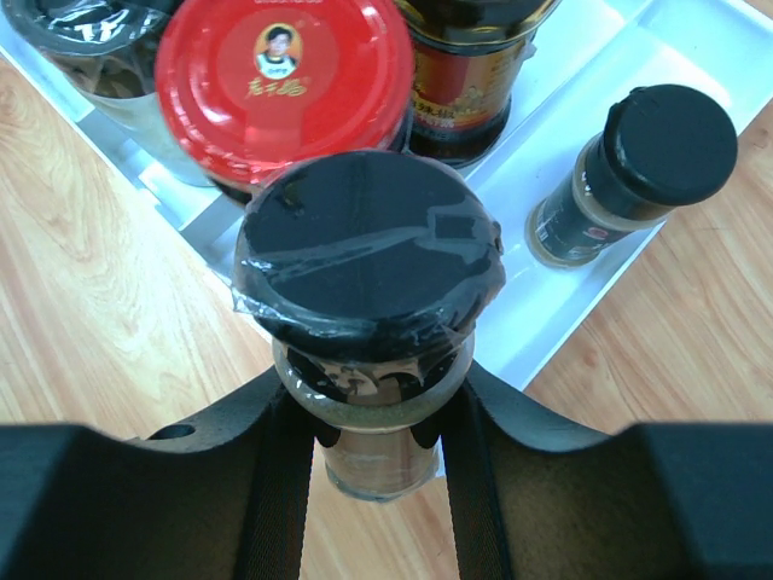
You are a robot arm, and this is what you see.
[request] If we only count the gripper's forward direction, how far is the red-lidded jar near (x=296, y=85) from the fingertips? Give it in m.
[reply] 0.031 metres or so.
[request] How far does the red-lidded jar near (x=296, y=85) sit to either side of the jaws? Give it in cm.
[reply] Probably 2.0 centimetres to the left.
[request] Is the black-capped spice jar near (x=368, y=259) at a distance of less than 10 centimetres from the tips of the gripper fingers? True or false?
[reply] True
